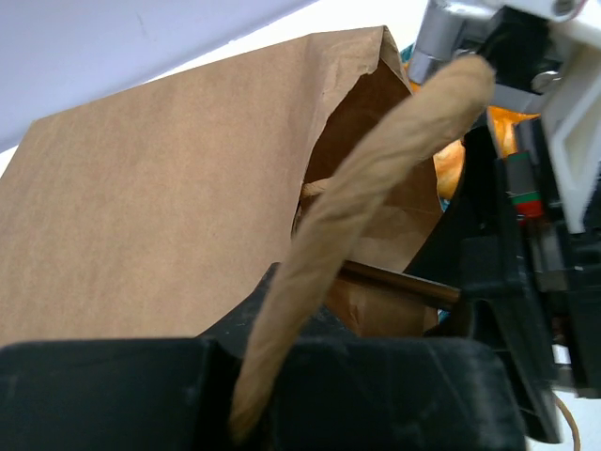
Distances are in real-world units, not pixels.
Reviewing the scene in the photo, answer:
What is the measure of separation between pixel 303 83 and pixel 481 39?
0.077m

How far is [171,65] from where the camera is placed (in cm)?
48.9

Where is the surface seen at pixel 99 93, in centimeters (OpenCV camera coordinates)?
(-25.8, -17.3, 45.9)

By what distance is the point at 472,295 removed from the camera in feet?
0.346

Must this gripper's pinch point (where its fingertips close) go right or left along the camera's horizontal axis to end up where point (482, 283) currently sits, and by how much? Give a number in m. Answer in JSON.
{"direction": "right", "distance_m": 0.056}

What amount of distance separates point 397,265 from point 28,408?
0.230 meters

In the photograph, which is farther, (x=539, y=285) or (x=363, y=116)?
(x=363, y=116)

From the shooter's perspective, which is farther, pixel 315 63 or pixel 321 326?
pixel 315 63

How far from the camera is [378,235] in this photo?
0.823 feet

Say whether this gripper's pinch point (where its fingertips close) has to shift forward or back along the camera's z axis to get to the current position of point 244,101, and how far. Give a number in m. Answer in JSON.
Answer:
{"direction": "forward", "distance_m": 0.030}

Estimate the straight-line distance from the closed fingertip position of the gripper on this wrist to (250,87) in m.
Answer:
0.094

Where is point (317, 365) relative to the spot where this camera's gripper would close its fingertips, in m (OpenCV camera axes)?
(0.007, -0.004, -0.116)

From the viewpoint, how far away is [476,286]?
10.3 centimetres

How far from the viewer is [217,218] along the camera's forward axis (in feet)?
0.544

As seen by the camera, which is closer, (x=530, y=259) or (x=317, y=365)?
(x=317, y=365)

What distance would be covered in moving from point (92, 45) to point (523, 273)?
1.586 ft

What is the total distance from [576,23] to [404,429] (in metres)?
0.102

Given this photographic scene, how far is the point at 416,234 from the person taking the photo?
0.793ft

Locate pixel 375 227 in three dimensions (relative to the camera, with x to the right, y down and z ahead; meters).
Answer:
(0.049, -0.002, 0.251)

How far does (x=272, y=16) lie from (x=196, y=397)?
1.939ft

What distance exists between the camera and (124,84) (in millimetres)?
470

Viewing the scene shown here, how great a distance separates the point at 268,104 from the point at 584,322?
5.73 inches

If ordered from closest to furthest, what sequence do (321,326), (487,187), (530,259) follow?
1. (321,326)
2. (530,259)
3. (487,187)

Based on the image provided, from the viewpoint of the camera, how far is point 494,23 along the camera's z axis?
0.091 m

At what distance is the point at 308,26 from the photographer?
0.522 meters

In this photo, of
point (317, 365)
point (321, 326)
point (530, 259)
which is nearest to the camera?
point (317, 365)

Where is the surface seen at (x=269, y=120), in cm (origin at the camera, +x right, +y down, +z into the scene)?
(-1.5, -4.9, 16.5)
